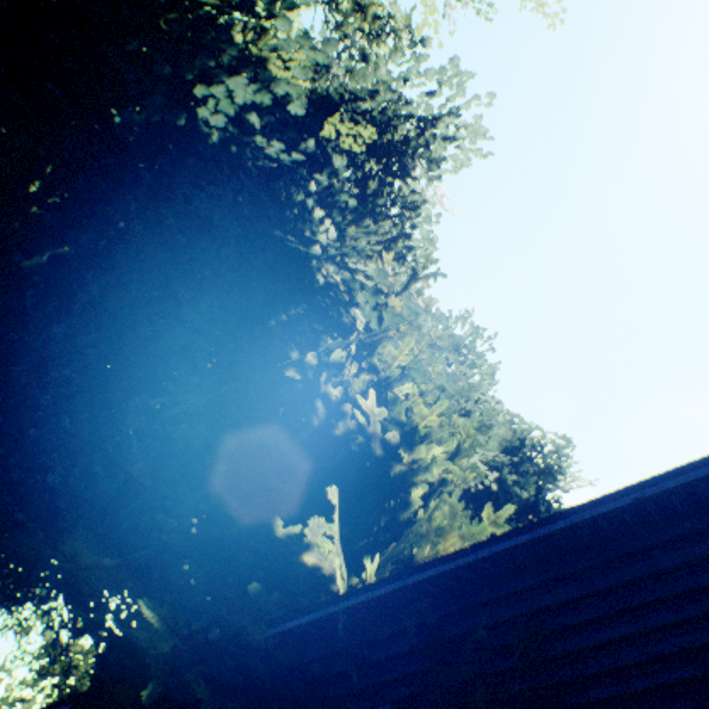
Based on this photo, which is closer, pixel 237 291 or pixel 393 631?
pixel 393 631

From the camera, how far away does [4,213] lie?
8.31 metres

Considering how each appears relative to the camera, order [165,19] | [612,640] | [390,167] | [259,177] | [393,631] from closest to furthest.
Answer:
[612,640] < [393,631] < [165,19] < [259,177] < [390,167]

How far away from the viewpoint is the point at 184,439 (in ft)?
31.5

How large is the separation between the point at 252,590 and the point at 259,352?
423 centimetres

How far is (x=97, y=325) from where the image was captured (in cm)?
889

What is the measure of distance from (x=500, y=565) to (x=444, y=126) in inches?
406

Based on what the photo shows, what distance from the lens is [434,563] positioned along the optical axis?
17.8ft

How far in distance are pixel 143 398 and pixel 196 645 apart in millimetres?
6907

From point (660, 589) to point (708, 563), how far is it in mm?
519

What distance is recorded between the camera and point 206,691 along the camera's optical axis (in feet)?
19.4

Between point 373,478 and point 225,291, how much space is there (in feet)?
13.9

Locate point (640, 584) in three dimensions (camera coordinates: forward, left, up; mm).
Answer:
(5330, -2920, -2345)

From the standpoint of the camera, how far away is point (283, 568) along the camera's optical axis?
8295mm

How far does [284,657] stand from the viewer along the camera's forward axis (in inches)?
258

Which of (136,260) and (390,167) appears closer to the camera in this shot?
(136,260)

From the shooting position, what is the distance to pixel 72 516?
9.41m

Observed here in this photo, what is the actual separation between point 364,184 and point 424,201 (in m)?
1.71

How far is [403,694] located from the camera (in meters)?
6.25

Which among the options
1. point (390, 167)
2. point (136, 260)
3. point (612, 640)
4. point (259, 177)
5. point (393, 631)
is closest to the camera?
point (612, 640)

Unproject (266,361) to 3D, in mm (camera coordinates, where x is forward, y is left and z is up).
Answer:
(9651, 1527, -124)

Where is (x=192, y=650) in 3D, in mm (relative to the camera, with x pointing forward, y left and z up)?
(5989, 1742, -3216)

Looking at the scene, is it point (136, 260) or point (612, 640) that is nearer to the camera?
point (612, 640)
